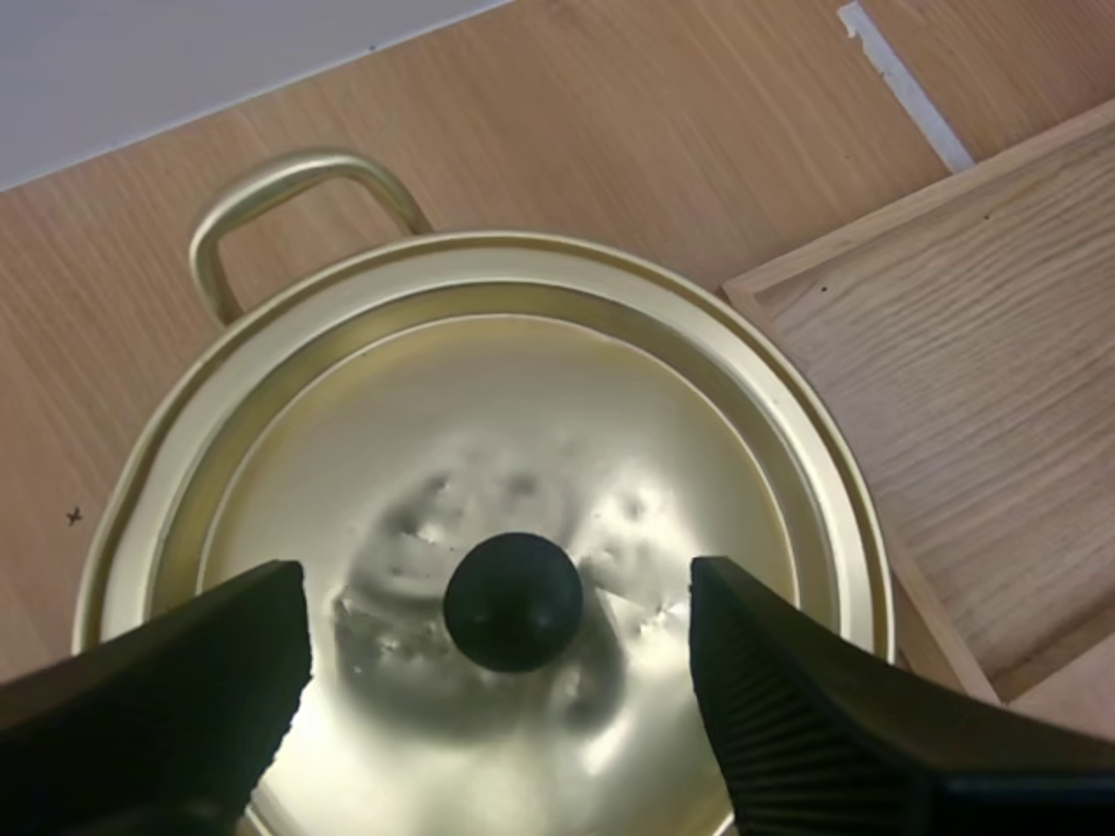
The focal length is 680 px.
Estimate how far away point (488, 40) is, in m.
0.263
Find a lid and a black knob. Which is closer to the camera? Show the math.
Lid: at (446, 392), depth ~ 15.8 cm
Black knob: at (513, 608), depth ~ 11.8 cm
Compare the depths: 11.8 < 15.8
Closer: black knob
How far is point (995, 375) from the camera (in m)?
0.240
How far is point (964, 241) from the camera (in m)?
0.251
